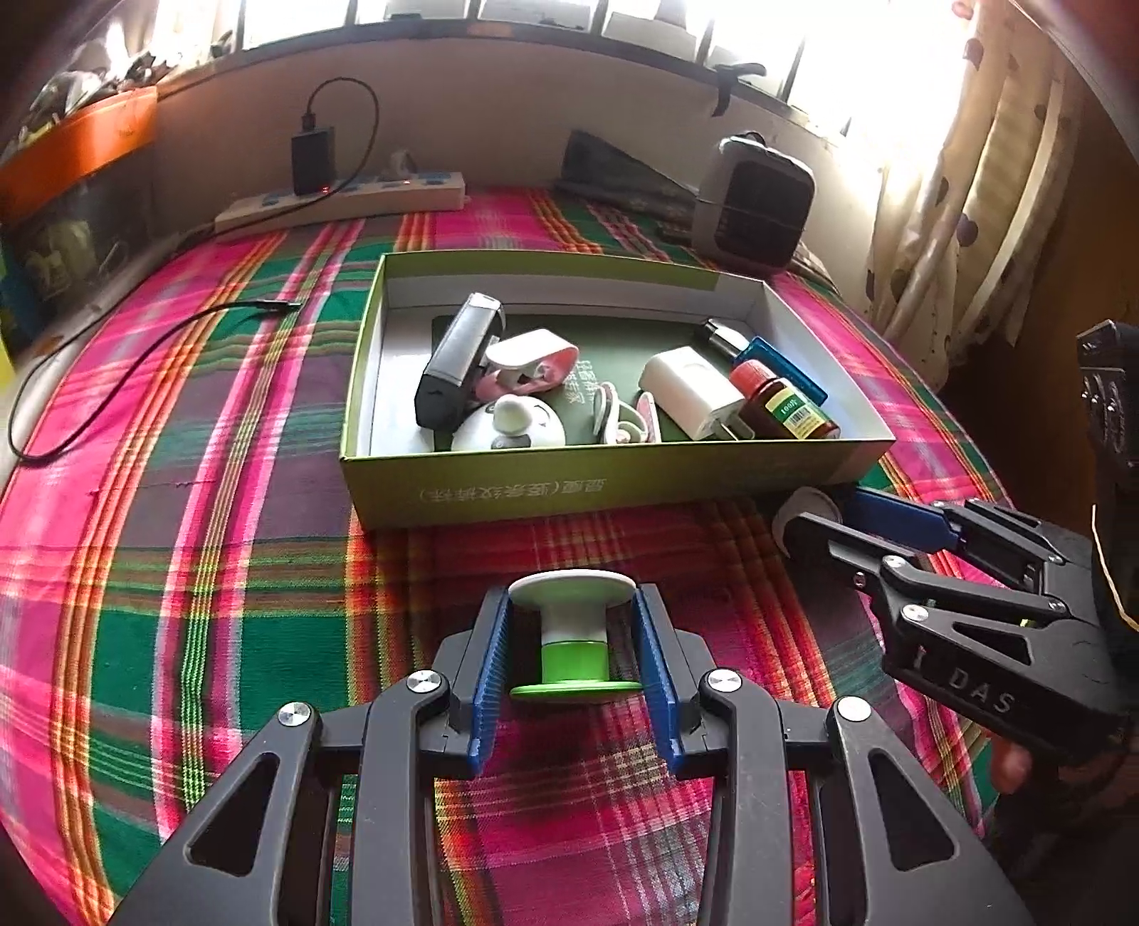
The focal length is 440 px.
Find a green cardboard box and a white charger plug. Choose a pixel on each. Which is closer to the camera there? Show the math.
Green cardboard box: pixel (606, 485), depth ≈ 14.4 cm
White charger plug: pixel (694, 392), depth ≈ 18.0 cm
Comparison: 14.4 < 18.0
Closer to the camera: green cardboard box
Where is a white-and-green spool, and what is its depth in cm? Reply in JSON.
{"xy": [571, 637], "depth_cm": 10.4}
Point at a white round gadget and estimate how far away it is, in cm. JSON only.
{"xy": [510, 423], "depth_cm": 14.2}
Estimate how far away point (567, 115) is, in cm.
37.1
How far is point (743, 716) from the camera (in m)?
0.066
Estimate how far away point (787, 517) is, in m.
0.158
